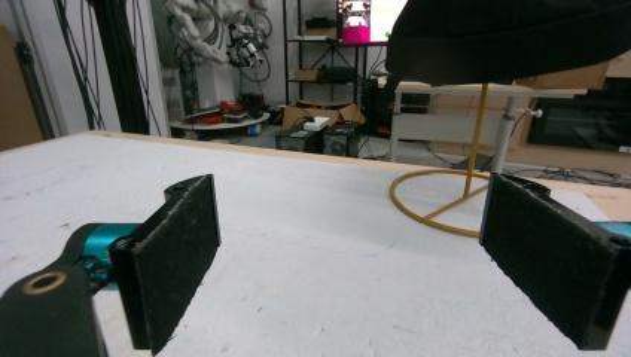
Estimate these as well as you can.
| camera depth of the point at (67, 213) | 32.3 cm. |
| larger camera distance the point at (317, 18) or the point at (292, 149) | The point at (317, 18). |
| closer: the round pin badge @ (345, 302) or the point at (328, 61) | Not in the image. |
